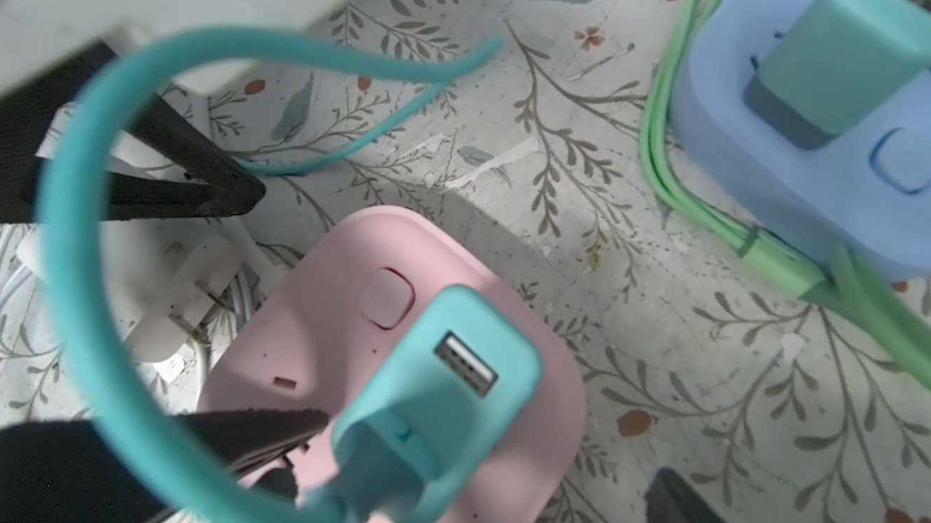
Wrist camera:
Q: If the arm drove the camera straight at either of the blue socket at (917, 179) or the teal plug at (447, 391) at the same speed, which would leave more time to stop before impact?
A: The blue socket
Q: If the blue socket at (917, 179) were pushed straight away from the teal plug at (447, 391), which way would it move from the camera's view, left or right?
A: Right
Q: Suppose the blue socket at (917, 179) and the teal plug at (447, 391) switched positions. On which side of the teal plug at (447, 391) would the blue socket at (917, 179) then be, right or left?
A: Left
